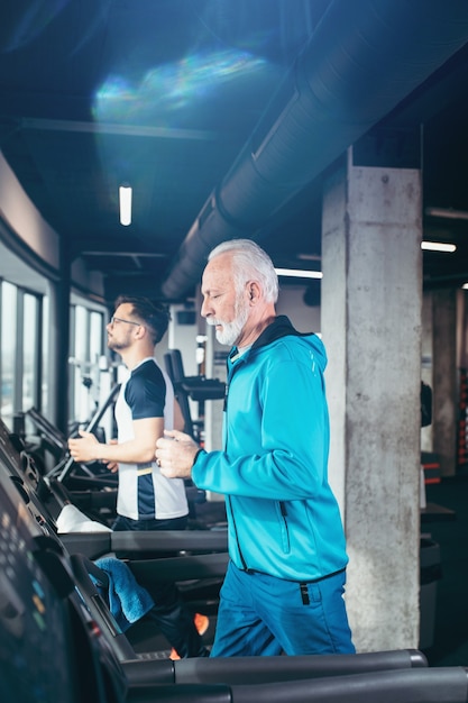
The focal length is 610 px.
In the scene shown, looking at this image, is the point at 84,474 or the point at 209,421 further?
the point at 209,421

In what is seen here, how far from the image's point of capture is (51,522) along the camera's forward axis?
1.55 meters

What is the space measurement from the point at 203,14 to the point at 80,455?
207 cm

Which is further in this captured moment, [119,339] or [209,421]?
[209,421]

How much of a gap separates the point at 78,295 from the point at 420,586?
949cm

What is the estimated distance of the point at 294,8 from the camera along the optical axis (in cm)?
278

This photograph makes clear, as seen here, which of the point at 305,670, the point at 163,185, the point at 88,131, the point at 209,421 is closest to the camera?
the point at 305,670

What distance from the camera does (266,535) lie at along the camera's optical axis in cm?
164

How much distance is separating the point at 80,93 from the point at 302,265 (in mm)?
6181

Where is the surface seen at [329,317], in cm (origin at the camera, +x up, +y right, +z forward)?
(20, 55, 355)

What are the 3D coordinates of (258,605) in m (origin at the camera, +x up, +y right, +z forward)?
(-0.70, 0.07, 1.69)

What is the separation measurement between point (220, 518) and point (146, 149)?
4390mm

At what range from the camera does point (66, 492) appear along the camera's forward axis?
3.54 m

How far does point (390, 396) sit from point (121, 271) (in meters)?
11.4

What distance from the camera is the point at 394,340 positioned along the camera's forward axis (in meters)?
3.34

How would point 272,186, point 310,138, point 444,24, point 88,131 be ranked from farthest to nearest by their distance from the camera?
point 88,131 → point 272,186 → point 310,138 → point 444,24

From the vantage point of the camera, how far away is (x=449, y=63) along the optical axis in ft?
9.63

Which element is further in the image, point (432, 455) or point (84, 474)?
point (432, 455)

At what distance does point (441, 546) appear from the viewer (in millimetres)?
5844

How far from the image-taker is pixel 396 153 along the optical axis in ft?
11.1

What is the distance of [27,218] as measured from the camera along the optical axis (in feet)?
22.3

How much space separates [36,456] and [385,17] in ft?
16.4

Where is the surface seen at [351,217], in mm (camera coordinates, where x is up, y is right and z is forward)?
(735, 646, 3352)
